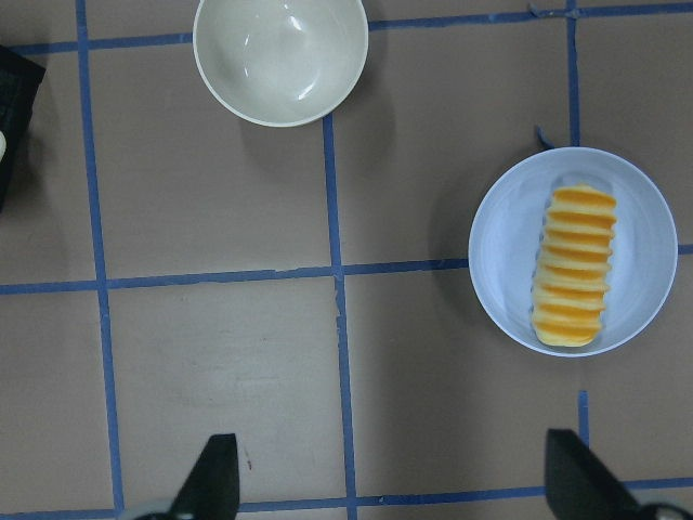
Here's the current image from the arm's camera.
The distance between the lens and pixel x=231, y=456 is 13.8 centimetres.
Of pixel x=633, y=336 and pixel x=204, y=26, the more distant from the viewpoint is pixel x=633, y=336.
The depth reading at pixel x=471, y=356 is 50.7 centimetres.
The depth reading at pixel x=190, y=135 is 49.9 centimetres.
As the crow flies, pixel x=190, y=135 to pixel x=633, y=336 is 49.0 centimetres.
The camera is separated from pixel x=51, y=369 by 51.2 centimetres.
